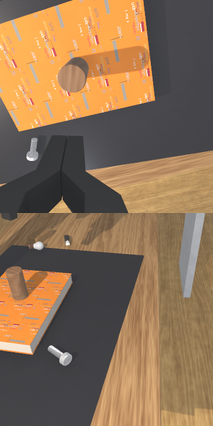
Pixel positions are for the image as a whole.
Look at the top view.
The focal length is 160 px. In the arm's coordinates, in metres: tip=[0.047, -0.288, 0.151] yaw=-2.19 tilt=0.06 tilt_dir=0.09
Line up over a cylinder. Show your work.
Cylinder: at (73, 75)
Spot straight below the gripper: (85, 78)
Error right in the picture ≈ -0.010 m
Error up in the picture ≈ 0.020 m
Picture right, in the arm's axes = (cos(yaw), sin(yaw)) = (cos(-2.19), sin(-2.19)) = (-0.580, -0.814)
Picture up, in the arm's axes = (-sin(yaw), cos(yaw)) = (0.814, -0.580)
Move = error right * picture right + error up * picture up = -0.010 * (-0.580, -0.814) + 0.020 * (0.814, -0.580) = (0.022, -0.003) m
Goal = tip + move = (0.047, -0.288) + (0.022, -0.003) = (0.069, -0.291) m
Length of the move = sqrt(0.022^2 + (-0.003)^2) = 0.022 m
Lined up before the move (within 0.02 m)? 0.022 >= 0.02, so no
